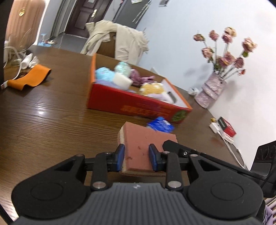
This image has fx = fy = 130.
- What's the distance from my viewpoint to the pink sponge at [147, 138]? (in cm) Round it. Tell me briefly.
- From the viewpoint of this photo, the pink sponge at [147, 138] is 16 cm away.
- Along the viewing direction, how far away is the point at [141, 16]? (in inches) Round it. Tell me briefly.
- Measured from the camera, the point at [141, 16] is 88 in away.
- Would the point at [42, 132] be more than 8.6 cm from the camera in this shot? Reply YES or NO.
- YES
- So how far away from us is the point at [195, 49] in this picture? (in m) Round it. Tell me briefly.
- Along the camera's viewing axis, the point at [195, 49] is 0.97 m out.
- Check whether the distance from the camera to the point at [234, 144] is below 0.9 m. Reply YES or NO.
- YES
